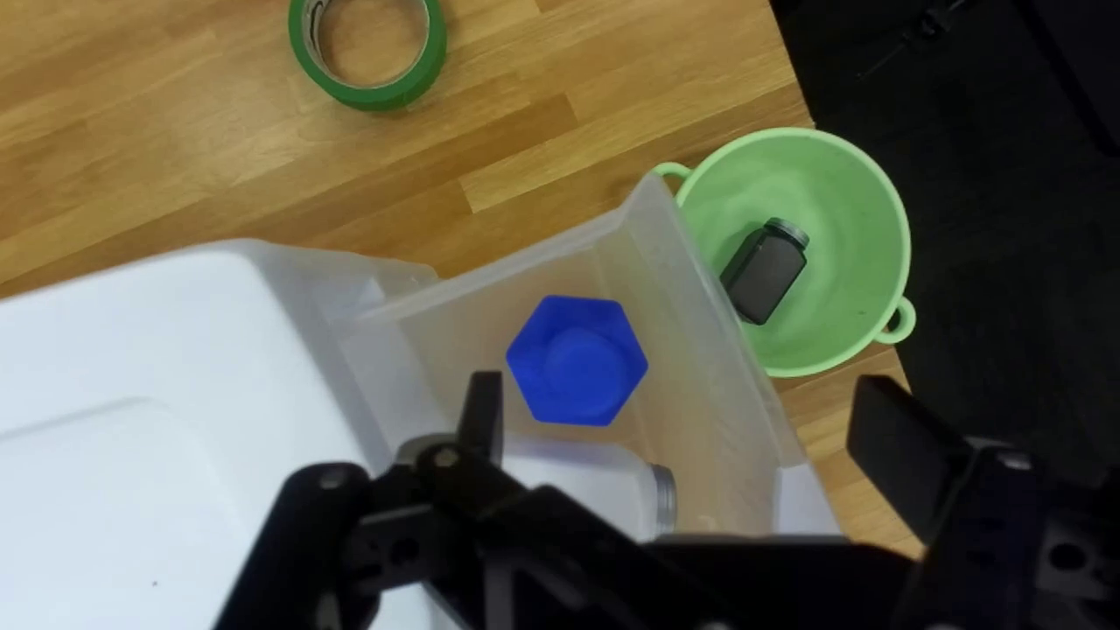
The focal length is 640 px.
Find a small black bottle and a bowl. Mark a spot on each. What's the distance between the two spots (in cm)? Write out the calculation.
Small black bottle: at (762, 272), depth ≈ 42.3 cm
Bowl: at (849, 262), depth ≈ 45.2 cm
Difference in the image plane ≈ 7.1 cm
Depth difference = 45.2 − 42.3 = 2.9 cm
Total distance = √(difference in the image plane² + depth difference²) = √(7.1² + 2.9²) = 7.7 cm
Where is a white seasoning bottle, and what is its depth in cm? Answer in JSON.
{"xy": [585, 476], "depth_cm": 19.6}
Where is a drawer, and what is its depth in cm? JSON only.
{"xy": [721, 430], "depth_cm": 20.4}
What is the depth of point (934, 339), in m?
1.275
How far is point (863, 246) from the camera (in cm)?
44.2
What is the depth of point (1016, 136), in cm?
125.6
